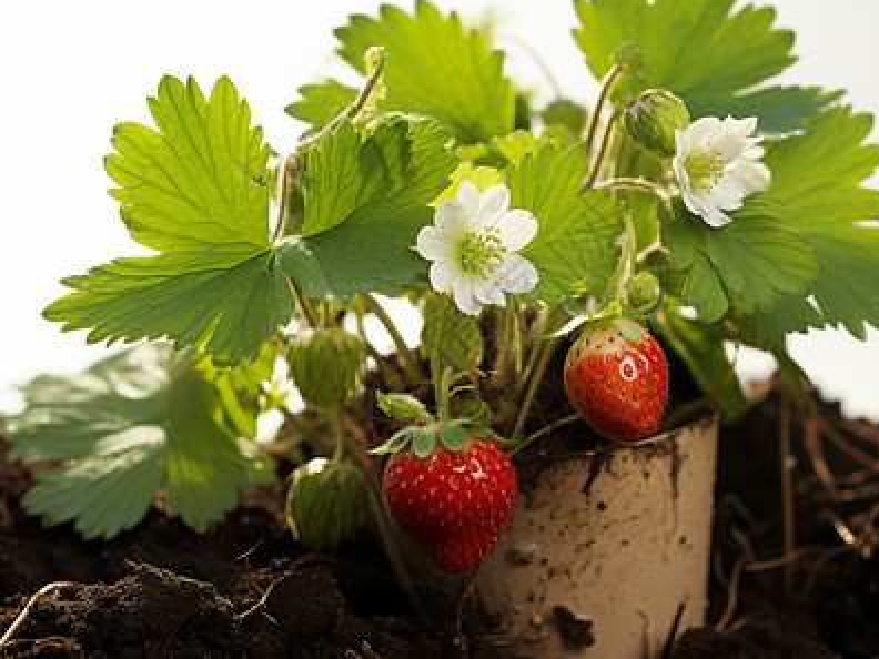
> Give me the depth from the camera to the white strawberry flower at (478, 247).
34.5 cm
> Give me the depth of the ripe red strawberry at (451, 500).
34.0 cm
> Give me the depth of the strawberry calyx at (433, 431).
34.0 cm
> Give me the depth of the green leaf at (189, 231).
35.1 cm
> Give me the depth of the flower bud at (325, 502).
37.9 cm
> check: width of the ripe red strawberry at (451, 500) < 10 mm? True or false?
False
